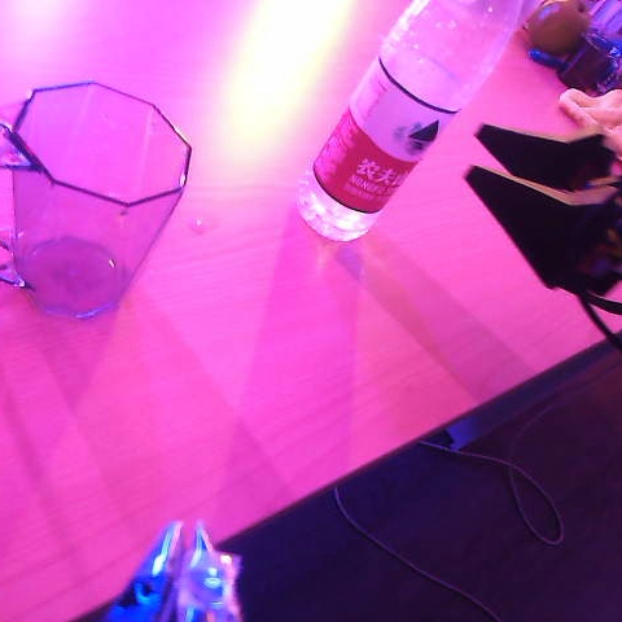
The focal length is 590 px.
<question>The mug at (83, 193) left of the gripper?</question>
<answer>yes</answer>
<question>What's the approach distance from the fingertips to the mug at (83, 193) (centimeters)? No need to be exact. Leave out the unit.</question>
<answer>17</answer>
